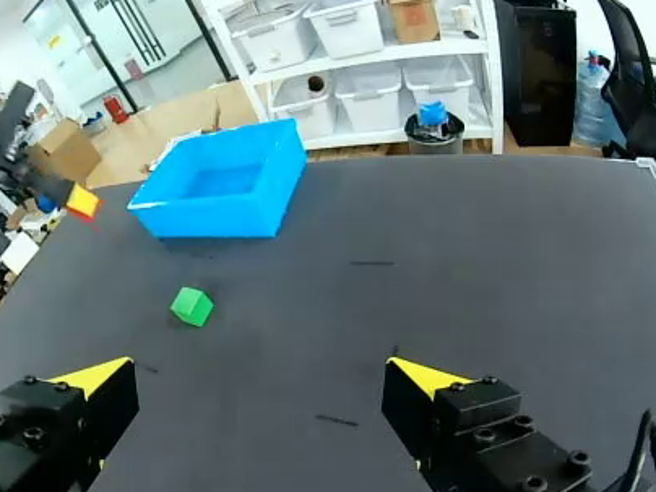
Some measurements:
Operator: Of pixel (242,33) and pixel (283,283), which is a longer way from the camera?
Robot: pixel (242,33)
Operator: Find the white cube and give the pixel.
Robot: White cube not found.
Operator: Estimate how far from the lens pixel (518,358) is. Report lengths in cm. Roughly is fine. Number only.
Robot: 24
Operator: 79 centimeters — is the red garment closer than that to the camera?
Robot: Red garment not found.
